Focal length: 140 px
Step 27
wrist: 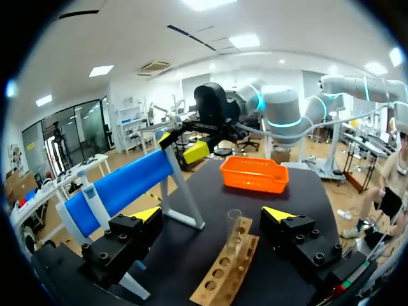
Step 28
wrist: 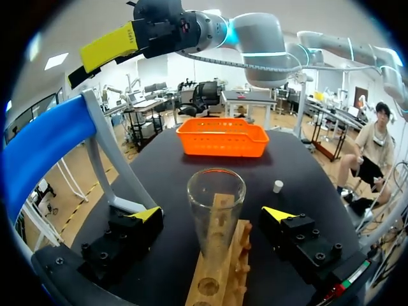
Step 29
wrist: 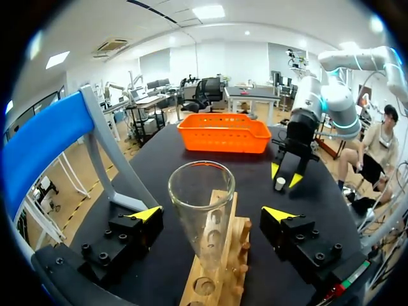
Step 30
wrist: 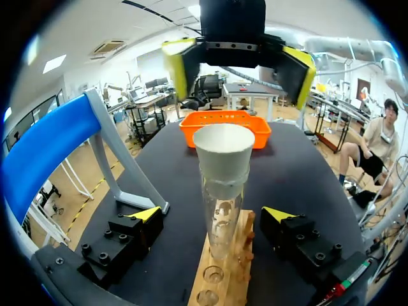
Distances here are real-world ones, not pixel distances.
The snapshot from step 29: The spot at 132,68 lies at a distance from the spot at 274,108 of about 594.6 centimetres.
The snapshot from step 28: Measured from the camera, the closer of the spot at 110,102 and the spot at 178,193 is the spot at 178,193.
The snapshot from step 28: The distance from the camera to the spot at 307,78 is 138.5 centimetres.
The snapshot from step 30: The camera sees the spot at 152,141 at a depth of 53.7 centimetres.
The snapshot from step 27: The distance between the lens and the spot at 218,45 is 239.3 centimetres.
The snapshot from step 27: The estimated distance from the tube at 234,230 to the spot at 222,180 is 45.6 centimetres.
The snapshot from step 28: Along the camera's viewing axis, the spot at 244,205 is 27.7 centimetres out.
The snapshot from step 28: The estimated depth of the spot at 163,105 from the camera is 432.2 centimetres.
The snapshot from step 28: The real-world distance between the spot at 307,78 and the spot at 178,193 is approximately 230.9 centimetres.
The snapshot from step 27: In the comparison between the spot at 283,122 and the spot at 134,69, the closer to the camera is the spot at 283,122.
